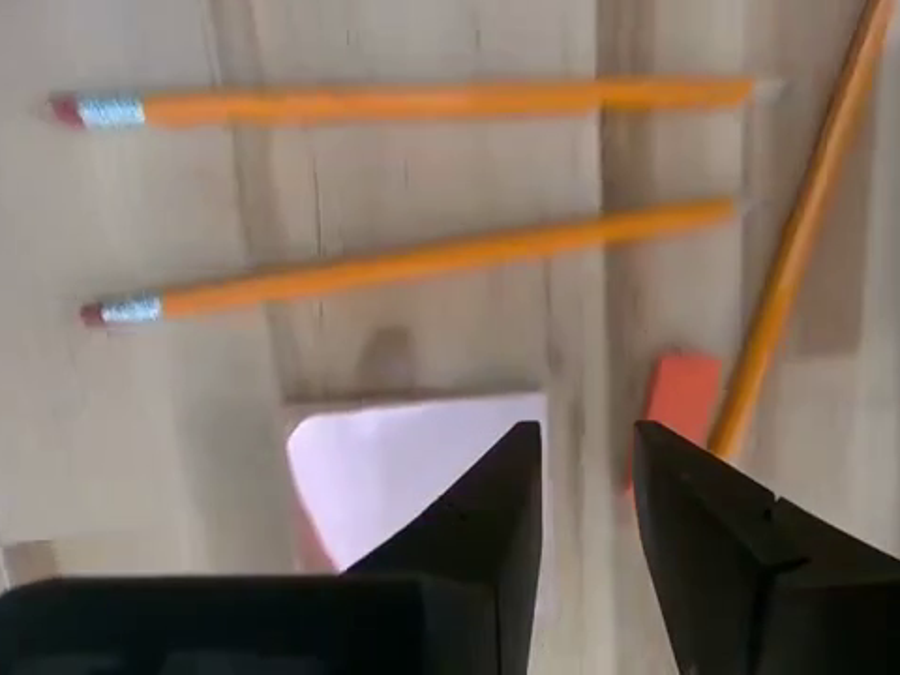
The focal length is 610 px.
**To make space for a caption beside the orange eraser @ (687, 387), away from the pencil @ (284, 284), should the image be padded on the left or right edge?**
Right

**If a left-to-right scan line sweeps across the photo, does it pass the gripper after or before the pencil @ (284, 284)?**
After

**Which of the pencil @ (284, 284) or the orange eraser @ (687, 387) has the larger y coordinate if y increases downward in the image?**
The orange eraser

